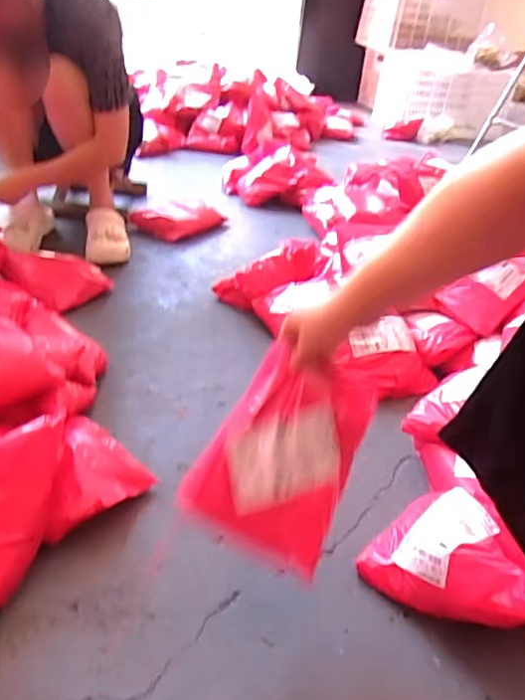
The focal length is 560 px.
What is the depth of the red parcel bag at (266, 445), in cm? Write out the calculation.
Endpoints: (334, 364), (240, 540)
Real size ≈ 21.6 cm
Apparent size = √((334 - 240)² + (540 - 364)²) = 200 px
Distance = focal length × real size / apparent size = 560 × 21.6 / 200 = 60.5 cm
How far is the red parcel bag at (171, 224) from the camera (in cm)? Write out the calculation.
Endpoints: (133, 227), (222, 213)
Real size ≈ 25.5 cm
Apparent size = √((222 - 133)² + (227 - 213)²) = 90 px
Distance = focal length × real size / apparent size = 560 × 25.5 / 90 = 158.7 cm
